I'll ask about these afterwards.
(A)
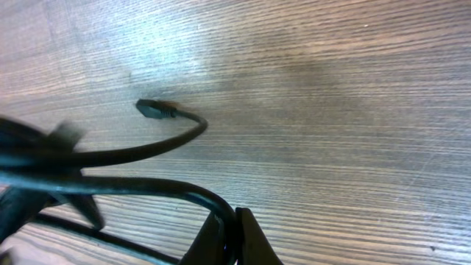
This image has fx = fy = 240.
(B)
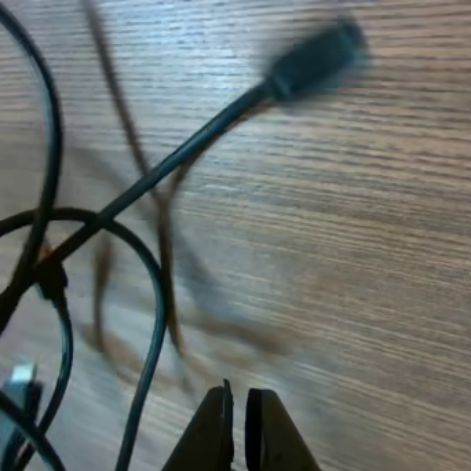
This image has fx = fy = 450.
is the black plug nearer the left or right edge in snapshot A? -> left
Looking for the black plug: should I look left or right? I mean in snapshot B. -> right
